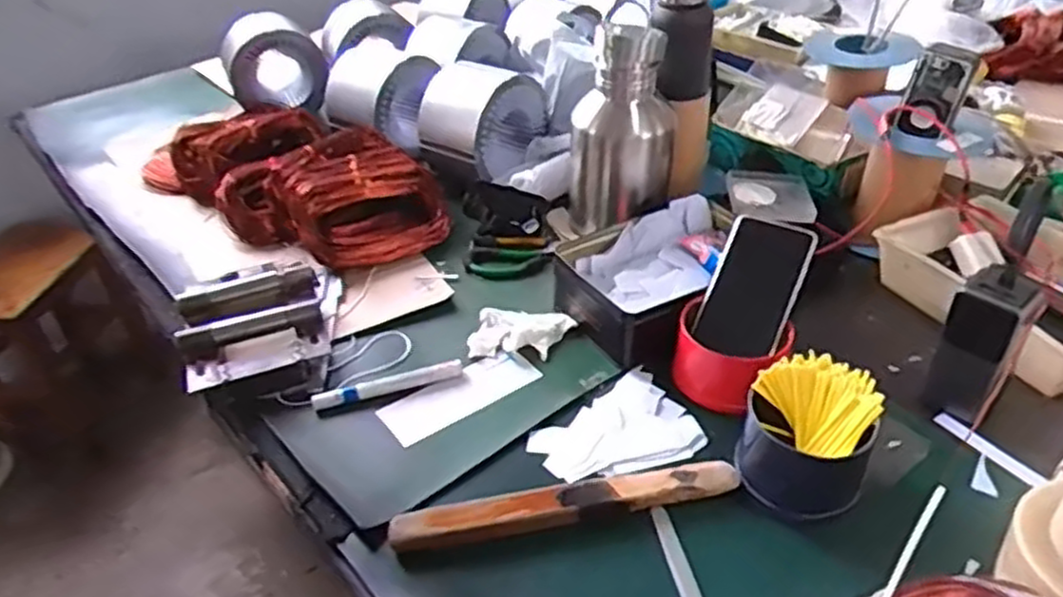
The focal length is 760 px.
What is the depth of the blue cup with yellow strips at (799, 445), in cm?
61.2
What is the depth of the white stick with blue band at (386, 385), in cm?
72.4
